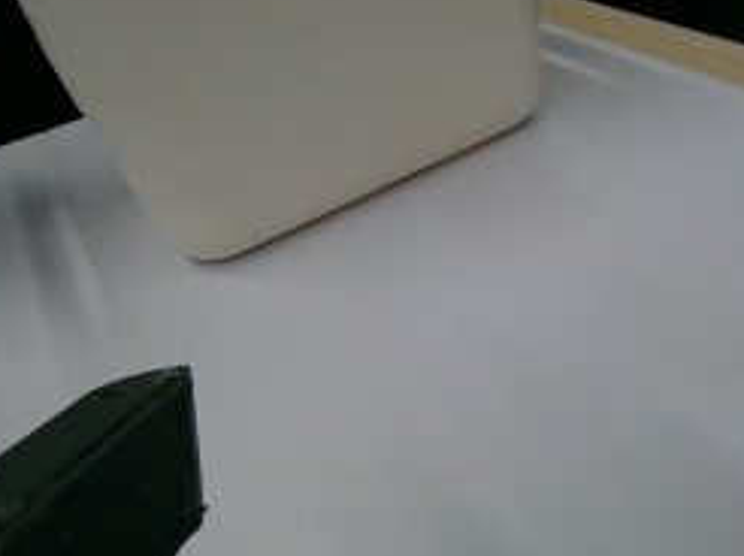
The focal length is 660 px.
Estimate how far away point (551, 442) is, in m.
0.24
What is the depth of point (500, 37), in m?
0.36
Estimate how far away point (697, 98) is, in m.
0.40
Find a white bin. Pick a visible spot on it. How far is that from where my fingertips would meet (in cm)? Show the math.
Where the fingertips would meet: at (504, 388), depth ≈ 11.2 cm
White bin: at (273, 89), depth ≈ 30.2 cm
Ahead = object depth − fingertip depth = 30.2 − 11.2 = 19.0 cm
Right of the fingertips ≈ -9.1 cm
Down from the fingertips ≈ -12.4 cm
Straight-line distance = √(ahead² + right² + down²) = √(19.0² + (-9.1)² + (-12.4)²) = 24.4 cm
